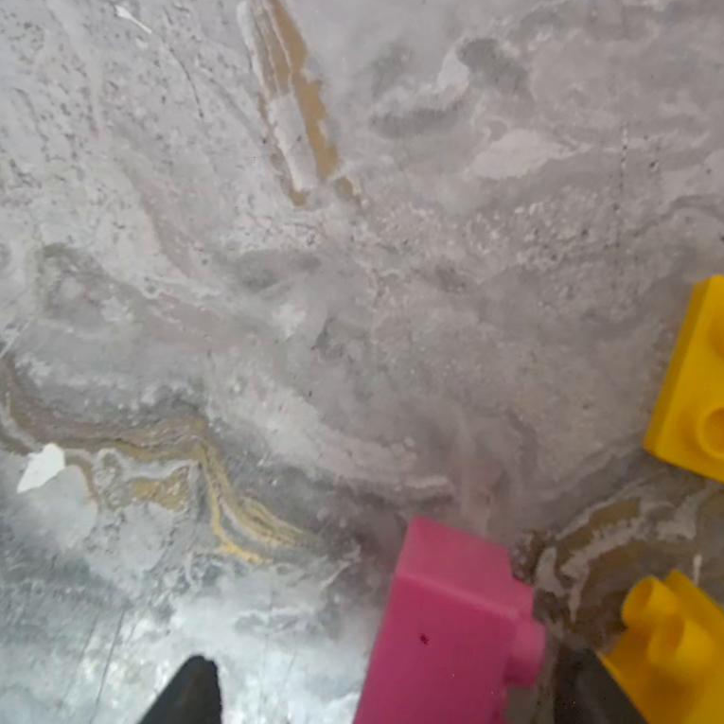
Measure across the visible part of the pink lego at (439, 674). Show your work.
Real size ≈ 2.1 cm
Opposite edges: (371, 655), (507, 693)
Size in the image = sqrt((507 - 371)^2 + (693 - 655)^2) = 141 px
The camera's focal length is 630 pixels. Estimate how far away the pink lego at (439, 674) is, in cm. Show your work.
Depth = focal length * real size / size in the image = 630 * 2.1 / 141 = 9.4 cm
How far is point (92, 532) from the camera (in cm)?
13.6
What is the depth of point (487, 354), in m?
0.12
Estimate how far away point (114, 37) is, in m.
0.14
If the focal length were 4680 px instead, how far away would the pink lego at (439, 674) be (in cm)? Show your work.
Depth = focal length * real size / size in the image = 4680 * 2.1 / 141 = 69.7 cm
